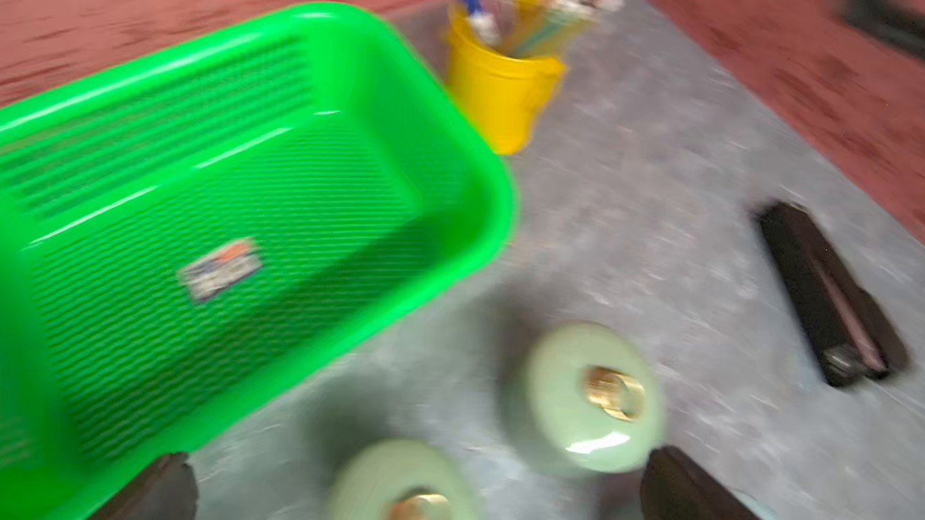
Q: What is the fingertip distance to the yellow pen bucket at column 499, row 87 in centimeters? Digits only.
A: 33.7
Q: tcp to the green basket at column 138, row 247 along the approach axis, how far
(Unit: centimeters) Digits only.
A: 26.7
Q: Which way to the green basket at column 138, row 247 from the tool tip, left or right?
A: left
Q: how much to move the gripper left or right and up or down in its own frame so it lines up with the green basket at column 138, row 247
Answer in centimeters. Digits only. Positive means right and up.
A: (-22.8, -11.2)
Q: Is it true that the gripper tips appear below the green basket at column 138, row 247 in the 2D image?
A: yes
